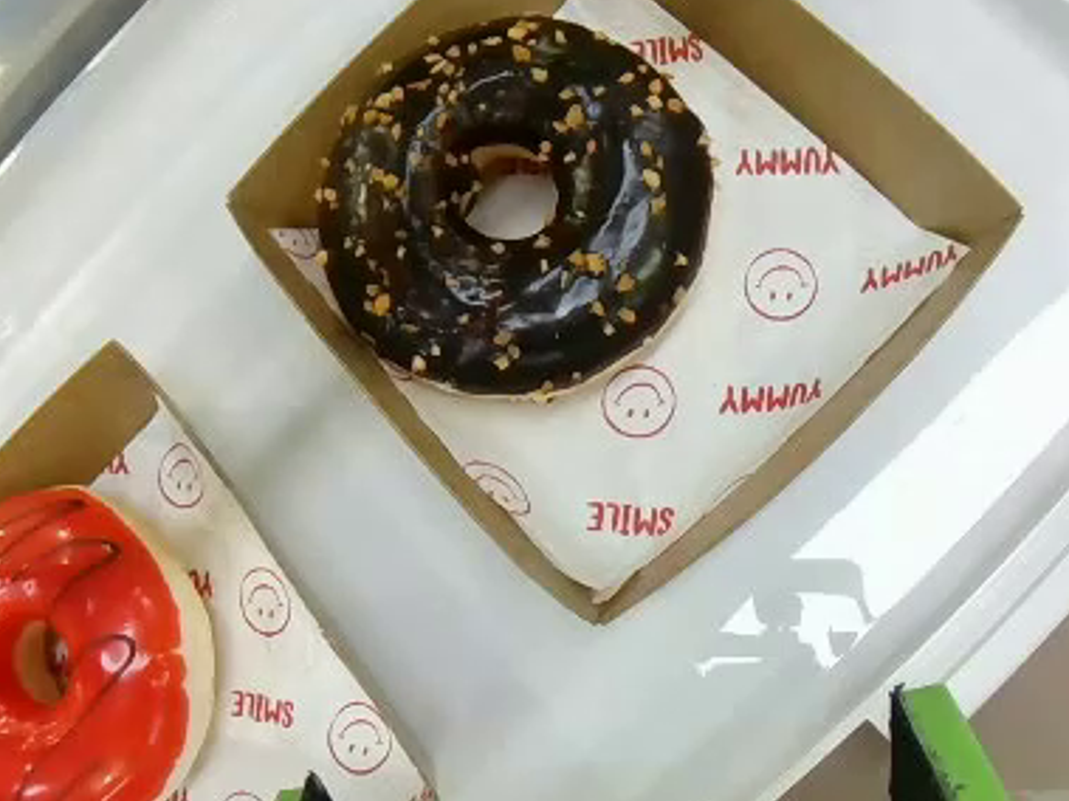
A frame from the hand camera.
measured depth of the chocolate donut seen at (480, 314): 22.4cm
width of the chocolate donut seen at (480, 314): 9.0cm
